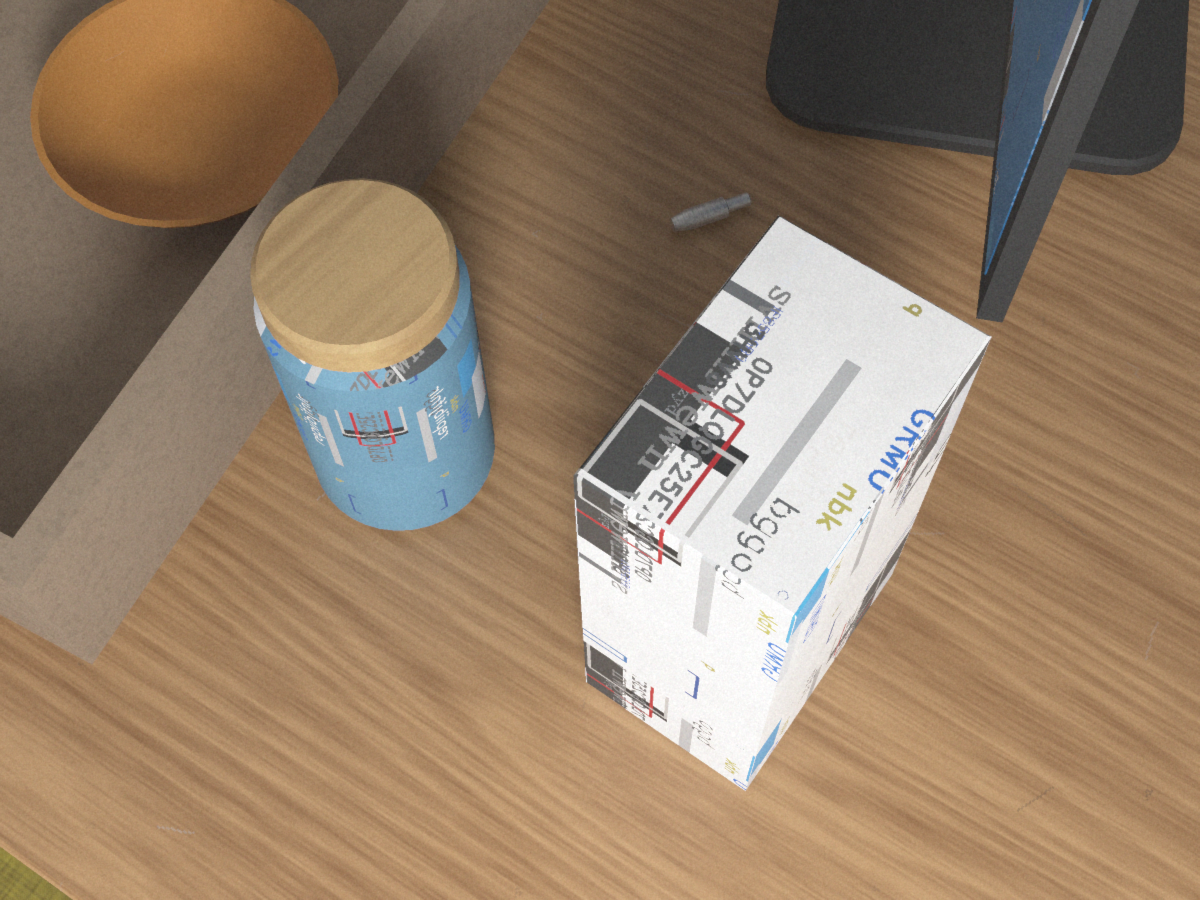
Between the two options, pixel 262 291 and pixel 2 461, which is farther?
pixel 2 461

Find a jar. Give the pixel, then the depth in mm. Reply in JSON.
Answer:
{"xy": [376, 350], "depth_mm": 473}

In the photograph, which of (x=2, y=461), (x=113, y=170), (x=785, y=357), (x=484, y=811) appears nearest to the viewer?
(x=785, y=357)

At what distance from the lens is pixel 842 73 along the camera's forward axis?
666 millimetres

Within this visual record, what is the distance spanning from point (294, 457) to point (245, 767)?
4.62 inches

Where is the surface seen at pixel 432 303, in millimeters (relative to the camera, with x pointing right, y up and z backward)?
(-49, 43, -477)

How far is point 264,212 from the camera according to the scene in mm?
563

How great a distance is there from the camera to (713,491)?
406 millimetres

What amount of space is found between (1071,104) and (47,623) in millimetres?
360

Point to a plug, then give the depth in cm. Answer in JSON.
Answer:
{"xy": [708, 212], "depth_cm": 64.0}

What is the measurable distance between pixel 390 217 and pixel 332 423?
0.226 feet

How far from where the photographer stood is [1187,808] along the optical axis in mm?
545

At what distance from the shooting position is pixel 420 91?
0.616 m

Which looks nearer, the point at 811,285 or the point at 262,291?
the point at 811,285

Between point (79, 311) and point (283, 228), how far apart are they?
177 millimetres

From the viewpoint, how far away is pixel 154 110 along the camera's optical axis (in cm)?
66.6

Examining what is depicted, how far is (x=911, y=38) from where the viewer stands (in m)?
0.674

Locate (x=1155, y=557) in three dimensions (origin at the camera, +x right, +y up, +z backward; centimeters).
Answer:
(20.0, -3.9, -58.4)

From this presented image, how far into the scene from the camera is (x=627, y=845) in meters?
0.542
